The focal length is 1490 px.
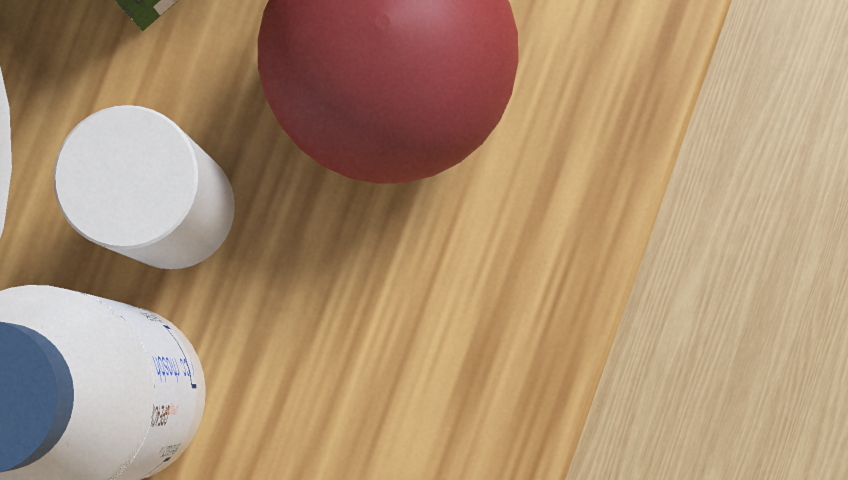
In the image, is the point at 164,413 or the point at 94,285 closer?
the point at 164,413

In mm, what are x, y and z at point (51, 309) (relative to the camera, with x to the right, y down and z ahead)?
(-79, 15, 317)

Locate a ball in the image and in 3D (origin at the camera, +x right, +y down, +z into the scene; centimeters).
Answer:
[388, 81], at (-0.8, -3.7, 35.1)

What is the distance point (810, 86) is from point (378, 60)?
37.46 inches

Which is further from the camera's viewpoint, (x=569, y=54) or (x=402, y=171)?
(x=569, y=54)

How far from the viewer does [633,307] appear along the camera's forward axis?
1.222 metres

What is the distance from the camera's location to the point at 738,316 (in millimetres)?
1220

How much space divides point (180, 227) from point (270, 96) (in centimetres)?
4.2

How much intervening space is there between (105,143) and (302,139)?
0.049 meters

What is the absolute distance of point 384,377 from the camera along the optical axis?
1.338ft

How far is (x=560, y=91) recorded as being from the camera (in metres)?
0.415

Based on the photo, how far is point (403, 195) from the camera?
41.2 centimetres

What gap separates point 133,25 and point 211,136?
39 millimetres

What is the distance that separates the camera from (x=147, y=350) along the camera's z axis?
0.340 metres

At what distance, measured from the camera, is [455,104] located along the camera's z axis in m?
0.358

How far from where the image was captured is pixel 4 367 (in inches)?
11.41

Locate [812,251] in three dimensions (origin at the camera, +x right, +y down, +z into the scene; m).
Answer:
(0.319, 0.009, 1.224)

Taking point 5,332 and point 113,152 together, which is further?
point 113,152
